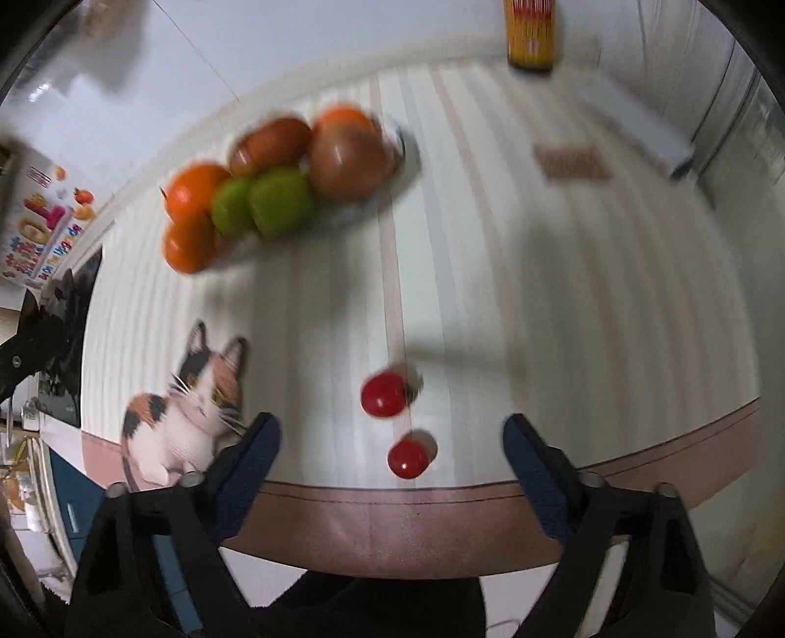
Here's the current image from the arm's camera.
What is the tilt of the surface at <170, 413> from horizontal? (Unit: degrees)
0 degrees
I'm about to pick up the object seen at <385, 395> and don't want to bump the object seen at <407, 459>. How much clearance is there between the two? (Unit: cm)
1.7 centimeters
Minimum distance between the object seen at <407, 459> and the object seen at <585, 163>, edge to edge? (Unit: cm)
24.2 centimeters
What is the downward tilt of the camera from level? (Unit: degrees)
69 degrees
